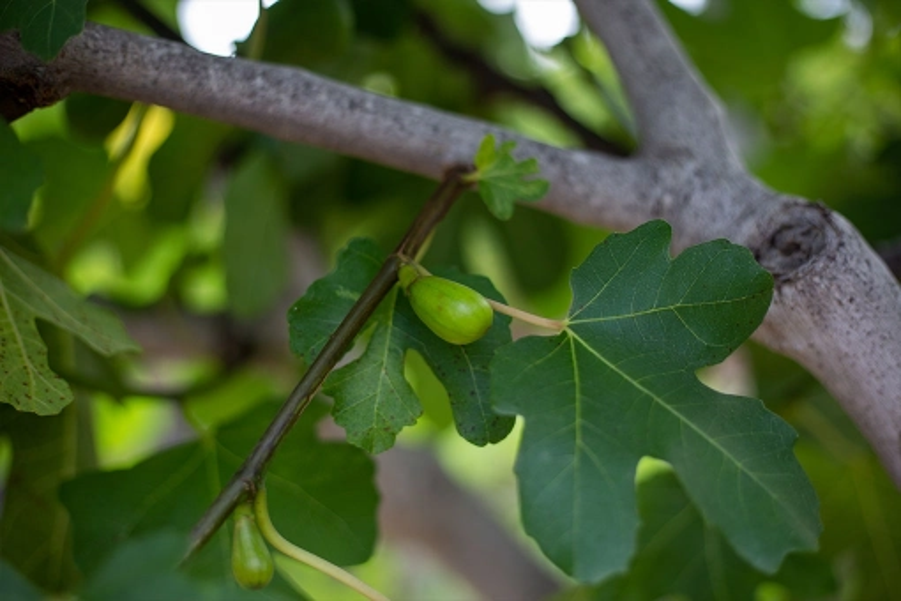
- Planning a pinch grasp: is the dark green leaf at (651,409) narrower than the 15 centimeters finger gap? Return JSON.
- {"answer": true}
